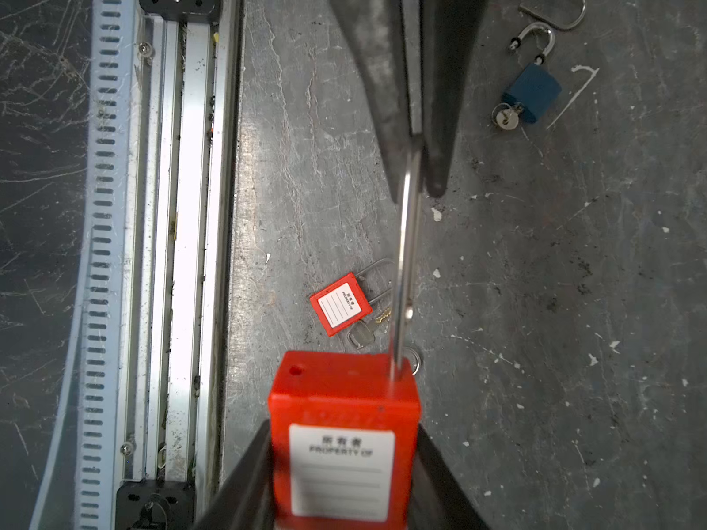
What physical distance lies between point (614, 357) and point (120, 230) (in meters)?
0.483

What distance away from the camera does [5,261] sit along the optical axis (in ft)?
0.881

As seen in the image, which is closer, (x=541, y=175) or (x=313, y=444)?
(x=313, y=444)

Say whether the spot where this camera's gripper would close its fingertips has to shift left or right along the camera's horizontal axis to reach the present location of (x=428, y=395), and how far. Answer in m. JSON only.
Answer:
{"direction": "right", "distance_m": 0.077}

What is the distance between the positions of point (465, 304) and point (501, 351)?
5.5 centimetres

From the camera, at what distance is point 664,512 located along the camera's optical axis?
0.993 ft

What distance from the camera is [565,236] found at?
0.292 m

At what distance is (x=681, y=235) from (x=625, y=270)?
0.060 m

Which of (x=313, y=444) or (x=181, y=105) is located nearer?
(x=313, y=444)

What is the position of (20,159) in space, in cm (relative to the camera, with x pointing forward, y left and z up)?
(26.7, 31.4, 9.3)

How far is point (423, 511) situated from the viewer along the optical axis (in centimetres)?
7.4

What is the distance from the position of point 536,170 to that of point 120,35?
1.331ft

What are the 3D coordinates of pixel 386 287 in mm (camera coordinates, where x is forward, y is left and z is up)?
(286, -30, -20)

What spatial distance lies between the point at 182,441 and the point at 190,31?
366 millimetres

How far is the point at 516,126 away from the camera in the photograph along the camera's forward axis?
0.946ft

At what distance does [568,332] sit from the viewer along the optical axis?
294 millimetres

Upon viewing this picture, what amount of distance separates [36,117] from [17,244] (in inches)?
4.50

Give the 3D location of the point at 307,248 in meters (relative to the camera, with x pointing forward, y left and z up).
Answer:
(0.282, 0.045, 0.014)

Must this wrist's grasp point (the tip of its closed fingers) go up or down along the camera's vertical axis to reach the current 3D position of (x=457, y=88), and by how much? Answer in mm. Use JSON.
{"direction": "up", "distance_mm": 87}

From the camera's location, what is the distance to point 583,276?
29.3cm

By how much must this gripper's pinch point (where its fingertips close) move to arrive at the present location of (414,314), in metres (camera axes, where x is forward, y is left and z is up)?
(0.193, -0.062, 0.006)

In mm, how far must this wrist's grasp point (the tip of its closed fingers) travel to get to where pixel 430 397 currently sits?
222

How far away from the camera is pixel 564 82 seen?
28.9cm

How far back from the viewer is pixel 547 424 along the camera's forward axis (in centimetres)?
29.6

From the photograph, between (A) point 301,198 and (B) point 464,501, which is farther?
(A) point 301,198
